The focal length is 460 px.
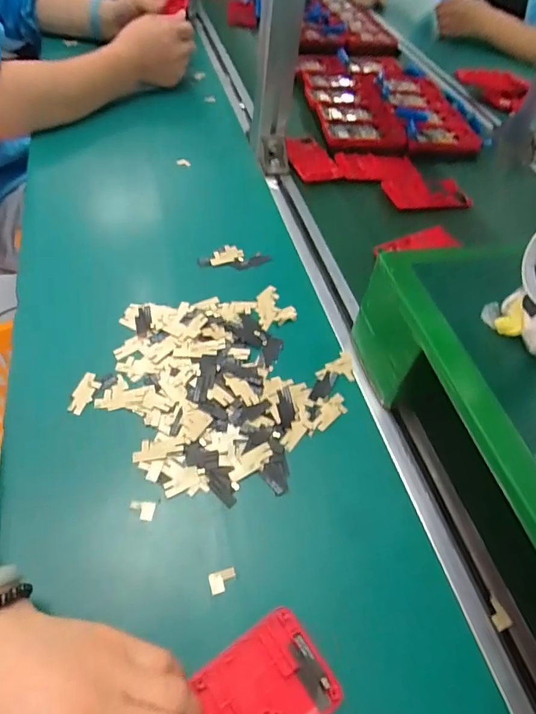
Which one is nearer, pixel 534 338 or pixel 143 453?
pixel 534 338

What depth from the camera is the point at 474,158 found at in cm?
71.3

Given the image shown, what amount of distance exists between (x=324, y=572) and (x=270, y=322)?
28.1 centimetres

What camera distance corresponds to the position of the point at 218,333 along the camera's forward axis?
43.9cm

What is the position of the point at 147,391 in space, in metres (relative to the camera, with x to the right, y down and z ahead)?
(-0.104, 0.030, 0.394)

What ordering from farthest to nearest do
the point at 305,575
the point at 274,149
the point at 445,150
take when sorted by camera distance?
the point at 445,150
the point at 274,149
the point at 305,575

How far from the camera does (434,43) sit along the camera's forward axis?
110.7 centimetres

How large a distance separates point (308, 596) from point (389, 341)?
0.300 metres

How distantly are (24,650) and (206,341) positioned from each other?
0.885 feet

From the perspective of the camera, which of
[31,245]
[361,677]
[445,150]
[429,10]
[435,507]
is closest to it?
[435,507]

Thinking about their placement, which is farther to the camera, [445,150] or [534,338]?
[445,150]

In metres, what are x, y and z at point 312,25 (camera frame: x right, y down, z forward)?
(0.095, -0.705, 0.971)

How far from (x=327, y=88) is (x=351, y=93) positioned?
0.041m

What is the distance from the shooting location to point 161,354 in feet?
1.383

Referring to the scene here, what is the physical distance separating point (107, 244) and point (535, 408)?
0.738 metres

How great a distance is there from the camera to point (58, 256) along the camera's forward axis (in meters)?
0.834

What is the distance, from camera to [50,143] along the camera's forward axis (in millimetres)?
638

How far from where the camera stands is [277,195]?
23.42 inches

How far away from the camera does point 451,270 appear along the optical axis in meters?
0.360

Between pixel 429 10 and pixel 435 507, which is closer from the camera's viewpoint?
pixel 435 507

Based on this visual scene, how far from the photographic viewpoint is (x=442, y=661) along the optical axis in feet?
1.451

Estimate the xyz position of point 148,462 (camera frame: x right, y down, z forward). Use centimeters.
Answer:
(-9.3, 8.2, 35.6)

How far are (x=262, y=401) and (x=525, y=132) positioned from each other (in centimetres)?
65.7
